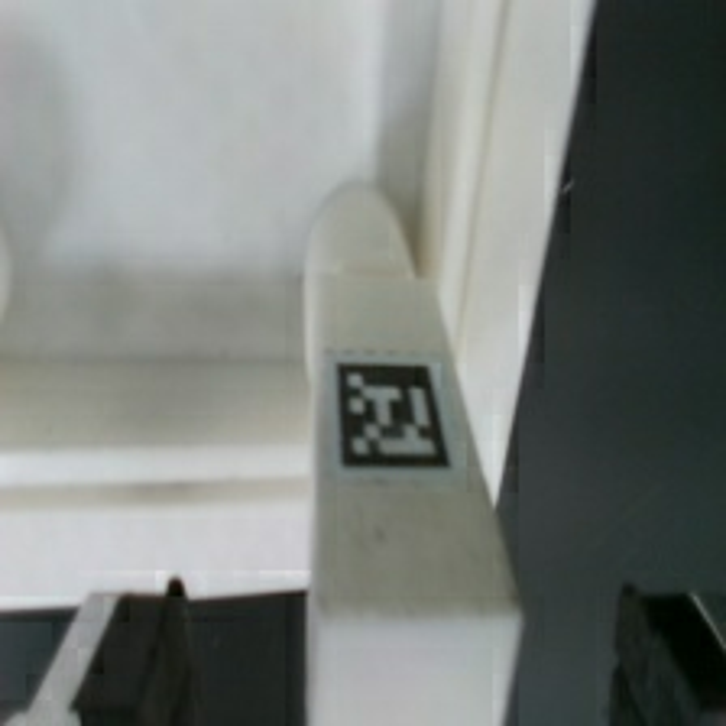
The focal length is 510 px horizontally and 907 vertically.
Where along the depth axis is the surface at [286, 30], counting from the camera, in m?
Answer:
~0.140 meters
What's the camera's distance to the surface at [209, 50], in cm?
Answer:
~13.9 centimeters
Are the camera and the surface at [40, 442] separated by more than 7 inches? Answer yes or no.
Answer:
No
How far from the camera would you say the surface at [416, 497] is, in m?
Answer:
~0.091 meters
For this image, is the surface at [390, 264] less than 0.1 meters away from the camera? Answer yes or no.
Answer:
No
